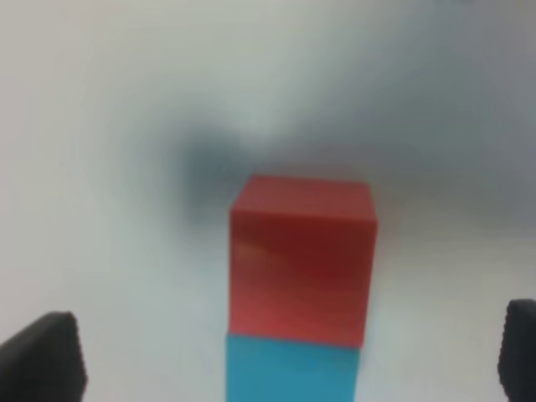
The red cube located at (303, 251) appears at a camera distance of 14.7 centimeters.
Measured across, the red cube located at (303, 251) comes to 4.1 centimeters.
